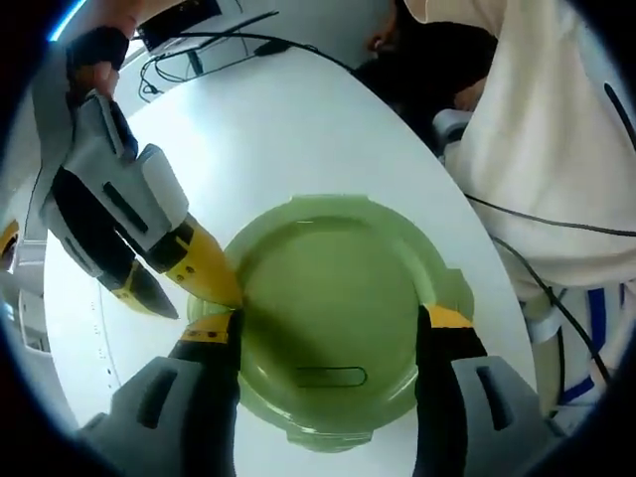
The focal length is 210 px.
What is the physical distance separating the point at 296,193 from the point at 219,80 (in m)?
0.414

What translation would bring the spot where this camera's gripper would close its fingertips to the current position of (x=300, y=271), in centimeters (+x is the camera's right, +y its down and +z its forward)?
(-1.3, -2.2, 0.5)

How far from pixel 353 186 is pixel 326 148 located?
0.222 ft

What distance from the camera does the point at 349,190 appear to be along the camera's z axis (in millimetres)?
236

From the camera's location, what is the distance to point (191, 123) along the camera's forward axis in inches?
12.02

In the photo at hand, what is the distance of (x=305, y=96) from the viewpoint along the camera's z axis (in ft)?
1.033

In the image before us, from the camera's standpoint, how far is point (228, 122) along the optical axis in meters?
0.295

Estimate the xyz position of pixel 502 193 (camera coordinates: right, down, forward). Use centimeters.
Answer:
(25.1, -4.8, 21.6)

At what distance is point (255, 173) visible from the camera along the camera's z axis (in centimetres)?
24.8

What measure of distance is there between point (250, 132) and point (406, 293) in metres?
0.292

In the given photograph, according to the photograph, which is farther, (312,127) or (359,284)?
(312,127)

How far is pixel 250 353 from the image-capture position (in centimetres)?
10.7

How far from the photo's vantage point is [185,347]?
2.64 inches

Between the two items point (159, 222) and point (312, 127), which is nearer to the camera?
point (159, 222)

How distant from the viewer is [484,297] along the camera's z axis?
0.180m

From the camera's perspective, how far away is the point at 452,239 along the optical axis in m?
0.209

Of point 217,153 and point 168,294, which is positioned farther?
point 217,153

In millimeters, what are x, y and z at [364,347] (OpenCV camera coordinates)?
(23, 72, 110)

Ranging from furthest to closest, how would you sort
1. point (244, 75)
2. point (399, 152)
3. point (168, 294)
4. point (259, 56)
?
point (259, 56) → point (244, 75) → point (399, 152) → point (168, 294)

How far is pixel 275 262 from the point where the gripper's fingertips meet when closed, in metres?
0.041

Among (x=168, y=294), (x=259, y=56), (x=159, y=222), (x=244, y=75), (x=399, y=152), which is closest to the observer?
(x=159, y=222)

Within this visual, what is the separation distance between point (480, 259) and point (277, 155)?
286 mm

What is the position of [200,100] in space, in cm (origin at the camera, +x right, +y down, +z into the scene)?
(-27.4, -27.6, 33.9)

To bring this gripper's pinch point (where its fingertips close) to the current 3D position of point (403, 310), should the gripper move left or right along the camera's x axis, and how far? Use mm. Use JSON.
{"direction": "right", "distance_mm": 52}

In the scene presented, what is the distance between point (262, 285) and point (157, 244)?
7.4 cm

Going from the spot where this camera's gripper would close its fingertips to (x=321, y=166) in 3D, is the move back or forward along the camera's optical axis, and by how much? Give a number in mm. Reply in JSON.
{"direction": "forward", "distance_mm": 126}

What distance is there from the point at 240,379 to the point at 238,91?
0.458 meters
